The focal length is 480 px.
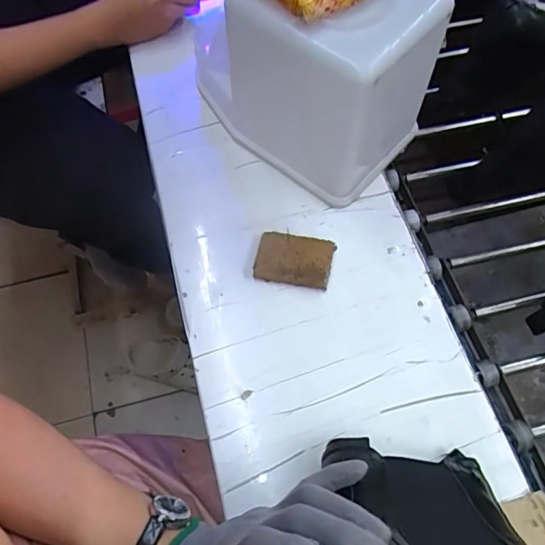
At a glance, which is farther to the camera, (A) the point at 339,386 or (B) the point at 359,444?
(A) the point at 339,386

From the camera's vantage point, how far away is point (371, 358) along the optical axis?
1.393ft

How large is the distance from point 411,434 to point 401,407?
2.2 cm

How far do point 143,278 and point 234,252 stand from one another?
0.63 meters

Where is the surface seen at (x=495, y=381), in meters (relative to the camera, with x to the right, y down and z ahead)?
(0.207, 0.101, 0.447)

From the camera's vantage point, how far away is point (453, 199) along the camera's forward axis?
549 mm

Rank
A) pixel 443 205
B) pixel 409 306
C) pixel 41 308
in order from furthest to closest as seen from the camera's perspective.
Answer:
pixel 41 308 → pixel 443 205 → pixel 409 306

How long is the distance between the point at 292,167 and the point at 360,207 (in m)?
0.08

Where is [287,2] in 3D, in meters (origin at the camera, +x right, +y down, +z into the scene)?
(0.012, -0.210, 0.375)

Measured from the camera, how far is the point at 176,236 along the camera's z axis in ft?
1.61

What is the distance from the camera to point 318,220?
49.1 cm

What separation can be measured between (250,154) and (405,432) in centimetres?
32.4

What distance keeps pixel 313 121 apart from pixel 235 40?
0.11 meters

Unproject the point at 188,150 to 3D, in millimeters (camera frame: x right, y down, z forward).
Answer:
(-94, -137, 542)

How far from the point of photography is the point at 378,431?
0.40 meters

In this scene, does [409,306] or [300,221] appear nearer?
[409,306]

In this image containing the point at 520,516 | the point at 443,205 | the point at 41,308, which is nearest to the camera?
the point at 520,516

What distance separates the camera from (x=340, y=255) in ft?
1.56

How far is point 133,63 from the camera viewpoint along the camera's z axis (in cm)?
59.4

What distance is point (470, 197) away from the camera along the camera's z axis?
540mm

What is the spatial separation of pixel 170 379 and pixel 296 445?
0.84 meters

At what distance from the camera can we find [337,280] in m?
0.46

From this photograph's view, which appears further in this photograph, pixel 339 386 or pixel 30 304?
pixel 30 304
